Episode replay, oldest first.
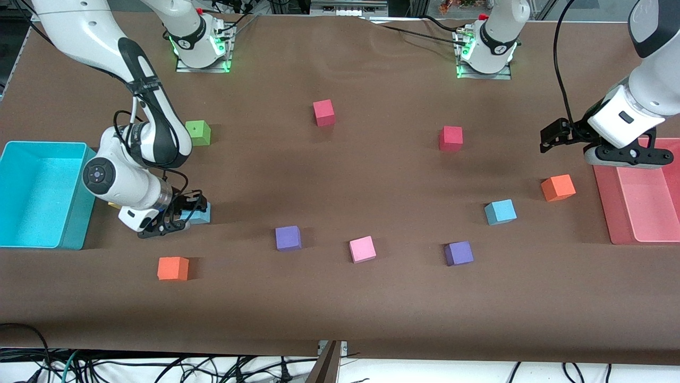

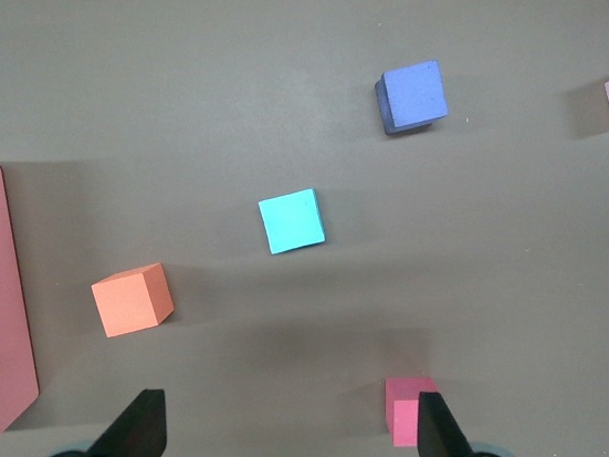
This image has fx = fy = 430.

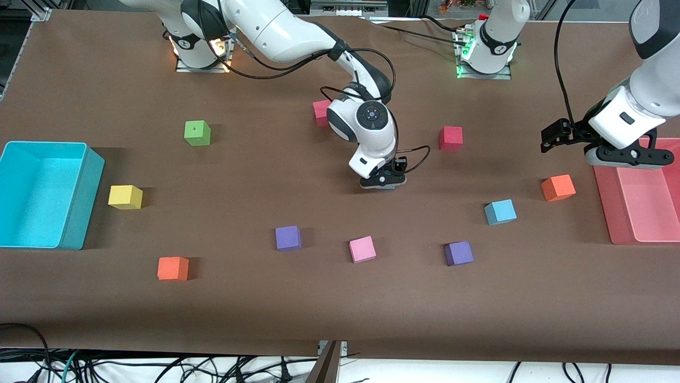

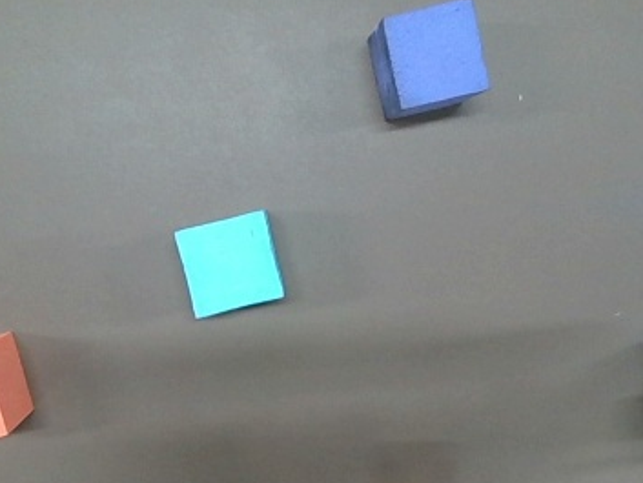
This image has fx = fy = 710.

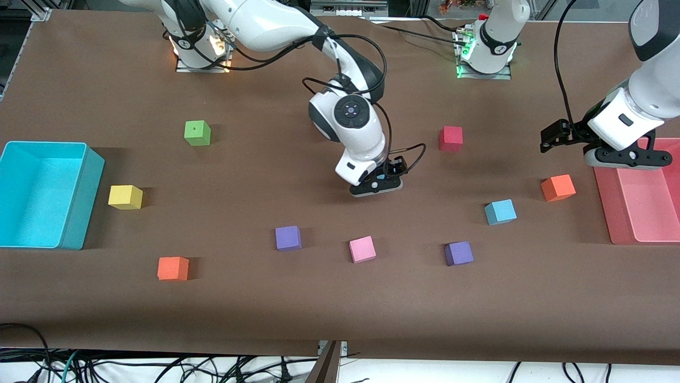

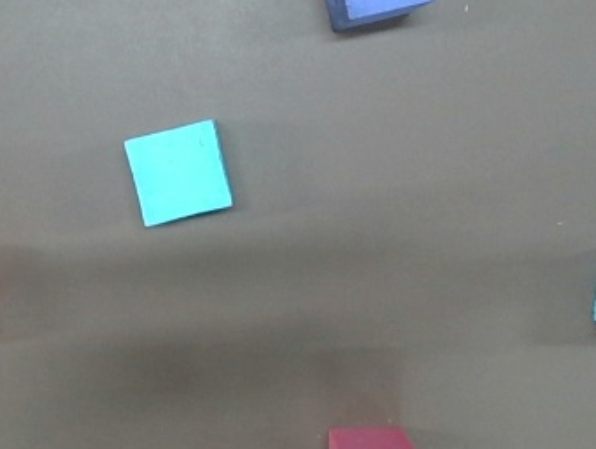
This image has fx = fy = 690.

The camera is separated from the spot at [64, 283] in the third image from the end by 0.513 m.
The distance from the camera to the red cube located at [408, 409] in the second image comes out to 0.490 m.
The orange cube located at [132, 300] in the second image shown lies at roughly 0.477 m from the camera.
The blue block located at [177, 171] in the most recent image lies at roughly 0.453 m from the camera.
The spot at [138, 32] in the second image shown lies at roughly 0.509 m from the camera.
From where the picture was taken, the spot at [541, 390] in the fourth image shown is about 0.548 m away.
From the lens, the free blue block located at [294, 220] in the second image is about 0.468 m away.
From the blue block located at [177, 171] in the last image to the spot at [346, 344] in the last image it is 0.201 m.
